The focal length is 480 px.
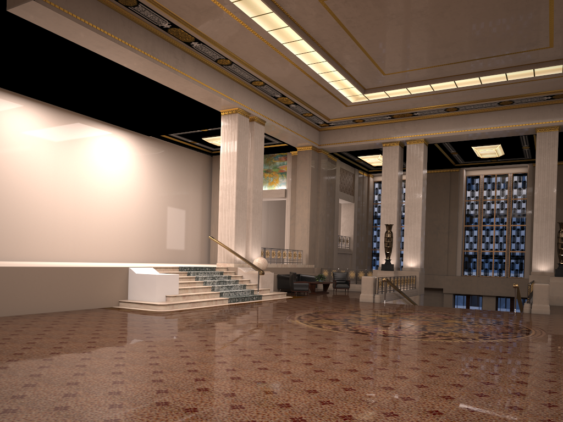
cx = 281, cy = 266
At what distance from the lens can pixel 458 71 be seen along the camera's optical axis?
15.4 meters

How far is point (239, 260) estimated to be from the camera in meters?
16.7

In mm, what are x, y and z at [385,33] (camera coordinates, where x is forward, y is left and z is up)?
(13040, -2790, 6285)

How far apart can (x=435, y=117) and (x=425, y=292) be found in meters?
10.5

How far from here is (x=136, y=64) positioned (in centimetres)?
1286

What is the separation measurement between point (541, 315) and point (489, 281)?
1244 centimetres

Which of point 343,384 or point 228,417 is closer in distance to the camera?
point 228,417

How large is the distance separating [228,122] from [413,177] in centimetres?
808

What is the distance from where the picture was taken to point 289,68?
1528 centimetres

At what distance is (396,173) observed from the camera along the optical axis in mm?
20261

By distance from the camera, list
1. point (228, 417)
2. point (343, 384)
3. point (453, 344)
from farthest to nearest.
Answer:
point (453, 344), point (343, 384), point (228, 417)

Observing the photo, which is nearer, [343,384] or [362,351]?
[343,384]

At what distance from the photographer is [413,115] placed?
19.5m

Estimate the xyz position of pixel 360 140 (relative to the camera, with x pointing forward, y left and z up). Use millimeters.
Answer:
(20855, -3397, 5412)

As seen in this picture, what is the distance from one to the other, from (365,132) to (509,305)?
38.1ft

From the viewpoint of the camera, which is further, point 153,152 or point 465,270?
point 465,270

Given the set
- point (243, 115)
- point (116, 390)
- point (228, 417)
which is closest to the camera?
point (228, 417)

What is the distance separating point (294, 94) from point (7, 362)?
1472cm

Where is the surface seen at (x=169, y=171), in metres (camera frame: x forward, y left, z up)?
(21.70, 5.01, 4.25)

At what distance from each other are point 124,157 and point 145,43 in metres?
7.59

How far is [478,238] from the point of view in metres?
25.6

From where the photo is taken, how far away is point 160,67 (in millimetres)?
13035

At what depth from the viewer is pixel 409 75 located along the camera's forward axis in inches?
626
